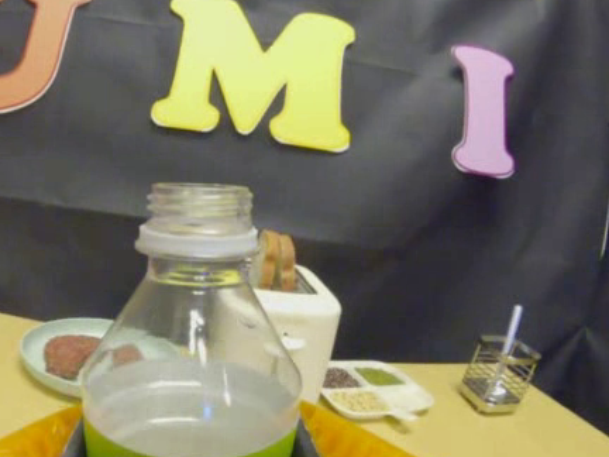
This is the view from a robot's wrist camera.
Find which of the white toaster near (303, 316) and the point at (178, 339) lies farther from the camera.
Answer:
The white toaster near (303, 316).
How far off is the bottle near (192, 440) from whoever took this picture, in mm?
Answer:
90 mm.
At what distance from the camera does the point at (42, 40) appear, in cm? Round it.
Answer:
61 cm.
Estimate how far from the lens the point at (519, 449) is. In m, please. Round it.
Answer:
0.46 m.
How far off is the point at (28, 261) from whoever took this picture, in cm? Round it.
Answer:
64 cm.
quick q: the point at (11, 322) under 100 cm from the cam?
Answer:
Yep.
